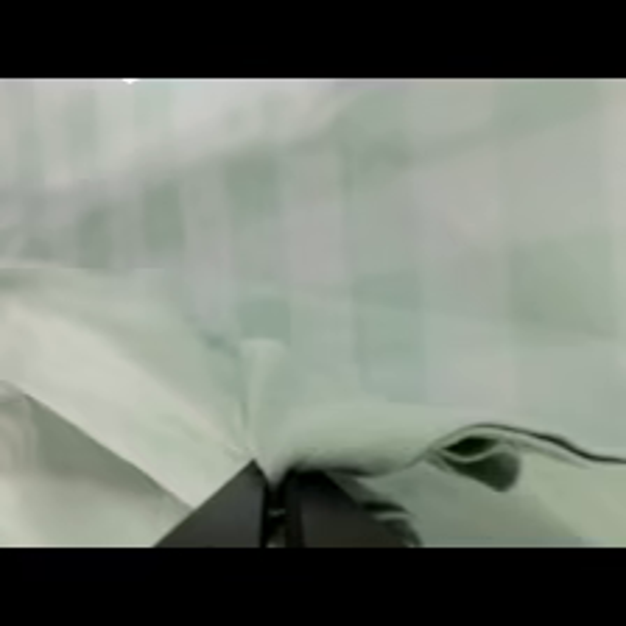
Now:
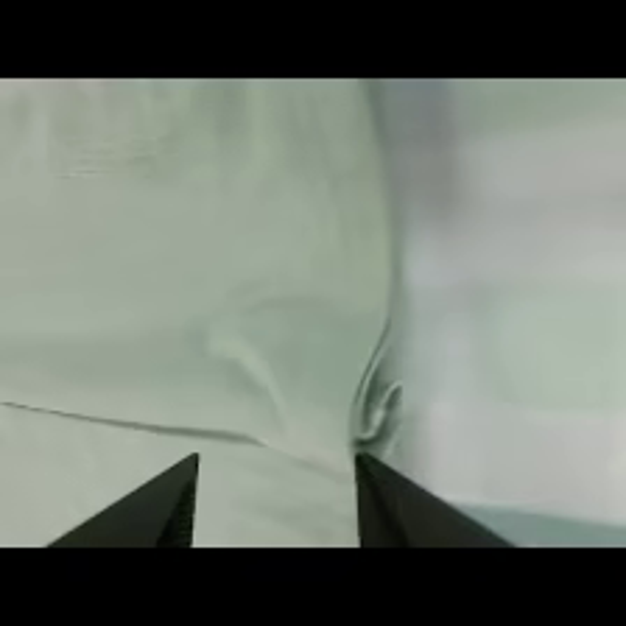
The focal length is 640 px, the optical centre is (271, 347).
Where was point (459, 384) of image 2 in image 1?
out of view
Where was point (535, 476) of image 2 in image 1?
out of view
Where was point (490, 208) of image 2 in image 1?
out of view
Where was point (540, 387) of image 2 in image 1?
out of view
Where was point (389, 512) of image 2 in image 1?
on the gripper
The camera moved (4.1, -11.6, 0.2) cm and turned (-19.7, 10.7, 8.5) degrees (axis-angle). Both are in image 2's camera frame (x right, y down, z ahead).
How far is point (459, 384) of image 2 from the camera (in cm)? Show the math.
In image 1: out of view, so can't triangulate
Estimated depth ~ 21.6 cm
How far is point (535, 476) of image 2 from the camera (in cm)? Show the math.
In image 1: out of view, so can't triangulate
Estimated depth ~ 21.8 cm
